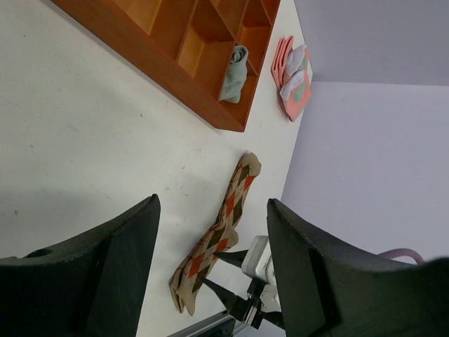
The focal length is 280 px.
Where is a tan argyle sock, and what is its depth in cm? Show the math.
Location: (220, 236)
Opposite edges: (177, 307), (260, 164)
Size in pixels = sqrt((260 - 177)**2 + (307 - 164)**2) = 165 px
Physical size ~ 28.9 cm
Distance from the camera = focal length * physical size / size in pixels = 280 * 28.9 / 165 = 49.0 cm
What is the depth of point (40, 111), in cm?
20.5
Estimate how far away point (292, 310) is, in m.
0.095
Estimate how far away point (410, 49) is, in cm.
65.2
